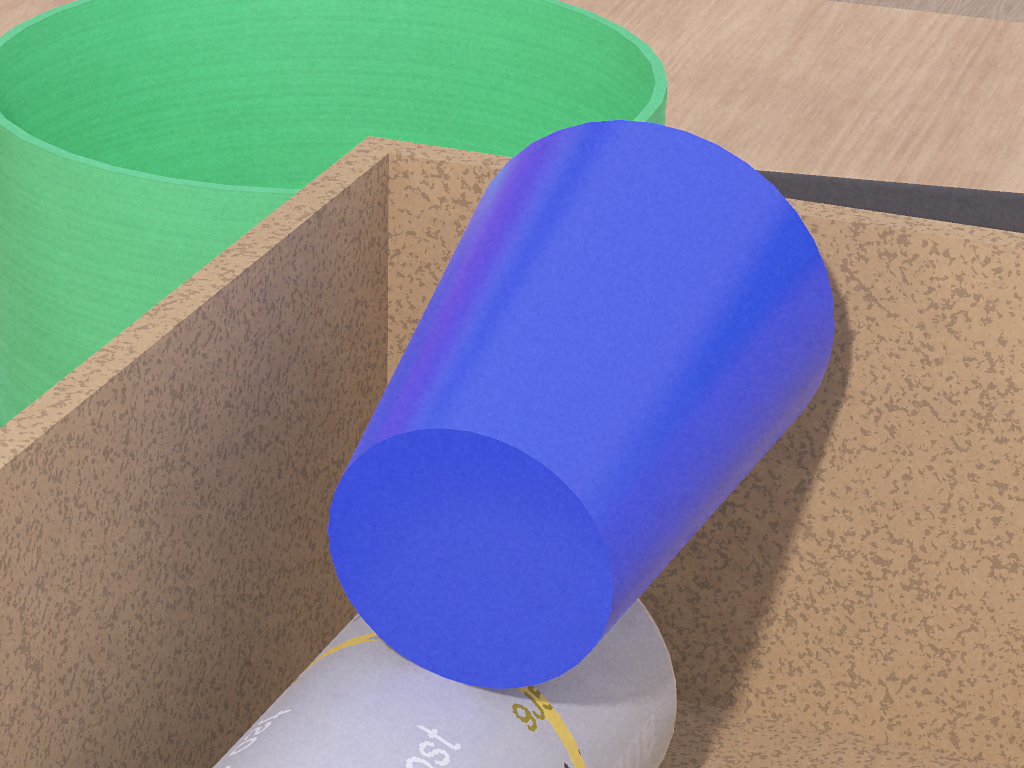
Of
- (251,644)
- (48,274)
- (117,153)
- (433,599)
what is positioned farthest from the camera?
(117,153)

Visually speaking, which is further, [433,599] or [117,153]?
[117,153]

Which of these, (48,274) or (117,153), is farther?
(117,153)

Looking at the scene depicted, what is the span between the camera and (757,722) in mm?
823

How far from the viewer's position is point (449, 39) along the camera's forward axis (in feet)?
3.307

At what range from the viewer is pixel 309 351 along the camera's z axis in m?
0.783

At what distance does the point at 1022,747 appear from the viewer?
805 mm

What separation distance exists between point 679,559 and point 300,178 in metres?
0.248

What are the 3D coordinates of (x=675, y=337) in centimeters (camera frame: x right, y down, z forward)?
(3.0, -0.9, 70.6)

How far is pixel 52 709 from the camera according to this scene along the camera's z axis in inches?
27.28

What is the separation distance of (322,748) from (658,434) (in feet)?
0.276

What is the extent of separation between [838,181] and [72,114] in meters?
0.244

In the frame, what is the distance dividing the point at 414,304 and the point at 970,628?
0.451 feet

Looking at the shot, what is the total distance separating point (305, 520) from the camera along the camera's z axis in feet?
2.610

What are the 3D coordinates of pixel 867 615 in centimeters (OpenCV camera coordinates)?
(7.5, 4.9, 80.7)

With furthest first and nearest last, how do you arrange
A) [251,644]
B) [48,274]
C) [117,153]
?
[117,153], [48,274], [251,644]

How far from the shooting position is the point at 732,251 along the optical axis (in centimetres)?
72.8

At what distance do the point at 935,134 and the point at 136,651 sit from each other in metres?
0.517

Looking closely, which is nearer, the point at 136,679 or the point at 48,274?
the point at 136,679

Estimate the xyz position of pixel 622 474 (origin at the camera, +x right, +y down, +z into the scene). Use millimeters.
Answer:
(20, 16, 681)

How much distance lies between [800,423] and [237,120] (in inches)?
10.69

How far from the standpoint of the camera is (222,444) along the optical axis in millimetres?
748

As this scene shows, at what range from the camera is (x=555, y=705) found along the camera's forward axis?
2.335ft
